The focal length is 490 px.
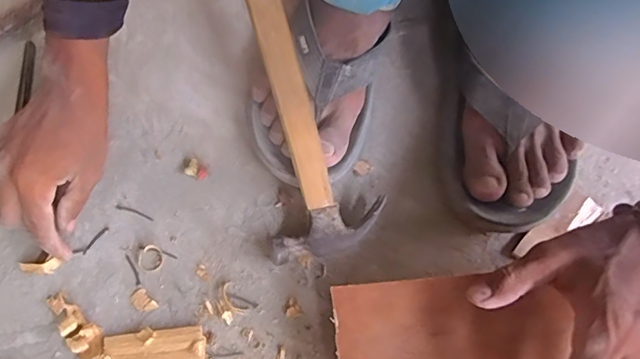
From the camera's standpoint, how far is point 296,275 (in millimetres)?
411

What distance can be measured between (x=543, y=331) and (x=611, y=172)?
0.584 feet

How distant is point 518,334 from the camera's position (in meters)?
0.367

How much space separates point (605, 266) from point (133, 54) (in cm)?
43.0

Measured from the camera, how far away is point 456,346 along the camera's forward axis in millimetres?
360

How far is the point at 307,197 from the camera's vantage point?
40.5cm

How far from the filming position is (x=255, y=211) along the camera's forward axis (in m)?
0.429

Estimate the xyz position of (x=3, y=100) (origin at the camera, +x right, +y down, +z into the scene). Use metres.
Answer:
(-0.317, -0.080, 0.455)

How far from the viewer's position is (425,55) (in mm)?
496

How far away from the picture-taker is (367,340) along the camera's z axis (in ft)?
1.191

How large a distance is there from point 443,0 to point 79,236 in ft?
1.375

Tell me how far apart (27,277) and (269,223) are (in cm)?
21.3

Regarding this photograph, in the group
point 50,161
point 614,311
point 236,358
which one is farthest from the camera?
point 236,358

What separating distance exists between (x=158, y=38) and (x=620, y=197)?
1.497ft

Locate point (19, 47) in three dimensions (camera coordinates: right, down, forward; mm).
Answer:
(-308, -136, 469)

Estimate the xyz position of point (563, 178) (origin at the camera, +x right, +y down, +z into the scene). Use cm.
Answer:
(20.1, -0.1, 43.5)

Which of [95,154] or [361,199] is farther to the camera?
[361,199]

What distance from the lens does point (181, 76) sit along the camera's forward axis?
47.5 centimetres

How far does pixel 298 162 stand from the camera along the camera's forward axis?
0.403m

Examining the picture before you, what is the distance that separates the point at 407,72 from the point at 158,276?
0.999ft

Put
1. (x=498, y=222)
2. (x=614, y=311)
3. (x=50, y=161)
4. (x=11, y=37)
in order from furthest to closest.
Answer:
(x=11, y=37), (x=498, y=222), (x=50, y=161), (x=614, y=311)

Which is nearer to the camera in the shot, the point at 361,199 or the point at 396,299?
the point at 396,299

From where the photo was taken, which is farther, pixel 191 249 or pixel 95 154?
pixel 191 249
